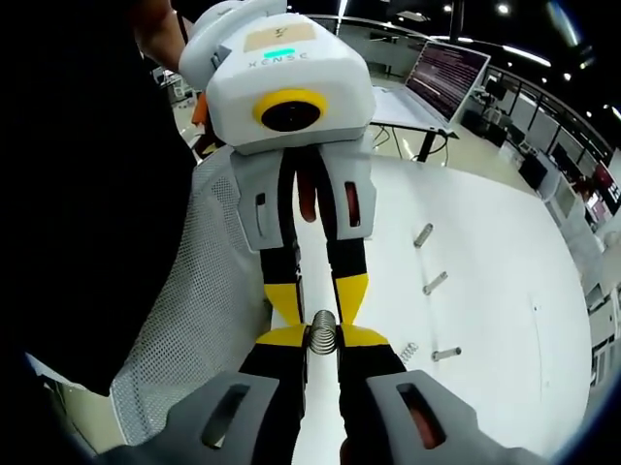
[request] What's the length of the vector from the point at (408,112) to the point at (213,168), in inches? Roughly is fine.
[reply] 19 in
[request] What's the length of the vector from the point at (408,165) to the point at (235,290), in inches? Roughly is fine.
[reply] 21 in
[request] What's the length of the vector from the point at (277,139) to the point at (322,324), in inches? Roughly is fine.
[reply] 4 in
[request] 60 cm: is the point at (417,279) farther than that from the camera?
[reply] no
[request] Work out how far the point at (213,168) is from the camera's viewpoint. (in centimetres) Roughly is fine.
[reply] 24 cm
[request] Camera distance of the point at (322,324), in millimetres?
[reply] 119 mm
